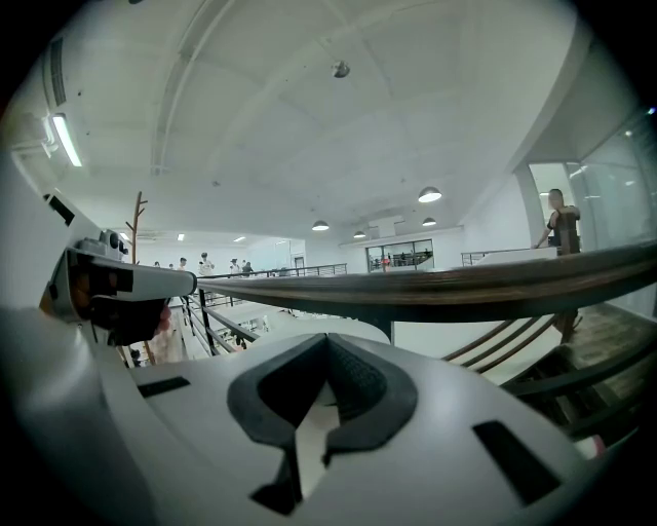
* **point x=211, y=222 depth:** 383 centimeters.
* **which nearer point x=202, y=150 or point x=452, y=318:** Point x=452, y=318.
* **z offset point x=339, y=182 from point x=207, y=317:** 309 centimeters.
* **point x=326, y=207 depth from viewpoint:** 557 centimeters.
* **point x=297, y=162 depth:** 327 centimeters.
